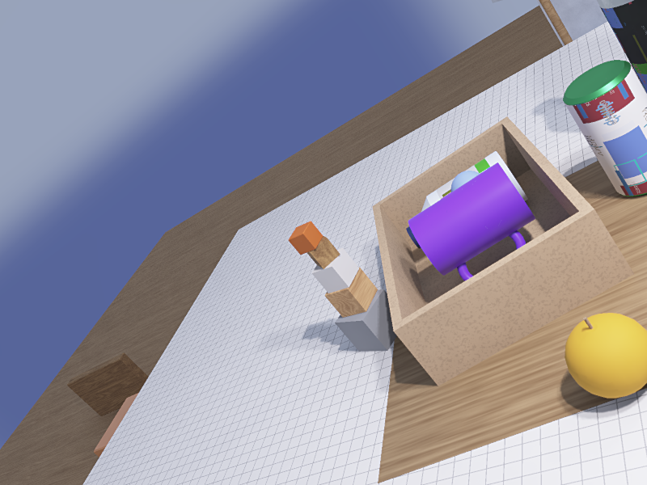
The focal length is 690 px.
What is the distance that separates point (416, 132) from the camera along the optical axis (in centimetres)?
125.8

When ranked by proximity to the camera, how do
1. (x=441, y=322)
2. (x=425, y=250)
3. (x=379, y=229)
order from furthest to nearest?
1. (x=379, y=229)
2. (x=425, y=250)
3. (x=441, y=322)

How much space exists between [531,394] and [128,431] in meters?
0.671

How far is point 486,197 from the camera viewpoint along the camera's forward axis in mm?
678

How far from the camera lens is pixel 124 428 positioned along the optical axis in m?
1.042

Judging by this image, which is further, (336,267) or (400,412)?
(336,267)

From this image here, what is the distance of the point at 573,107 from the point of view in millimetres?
646

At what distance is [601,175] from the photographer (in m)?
0.752

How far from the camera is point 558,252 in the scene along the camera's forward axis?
0.586 m

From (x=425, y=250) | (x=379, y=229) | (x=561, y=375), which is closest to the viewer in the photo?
(x=561, y=375)

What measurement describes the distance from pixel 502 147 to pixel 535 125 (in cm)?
14.0

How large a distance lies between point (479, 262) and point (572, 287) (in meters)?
0.171

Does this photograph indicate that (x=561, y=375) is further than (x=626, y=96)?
No

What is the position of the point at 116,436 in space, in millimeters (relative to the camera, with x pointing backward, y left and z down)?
(-1039, 313, 293)

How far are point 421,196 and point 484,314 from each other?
0.290 meters

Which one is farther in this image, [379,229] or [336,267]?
[379,229]

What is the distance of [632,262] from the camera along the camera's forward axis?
60.8 cm

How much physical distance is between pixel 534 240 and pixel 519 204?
3.49 inches

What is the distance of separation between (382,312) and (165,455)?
361 mm

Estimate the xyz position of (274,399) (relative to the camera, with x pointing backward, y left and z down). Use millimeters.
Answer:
(-822, 58, 188)

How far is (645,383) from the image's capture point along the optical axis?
1.584 ft

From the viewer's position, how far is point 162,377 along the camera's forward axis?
1.108 m

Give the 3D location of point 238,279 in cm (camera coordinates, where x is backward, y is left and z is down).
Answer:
(-124.7, 15.3, 6.7)
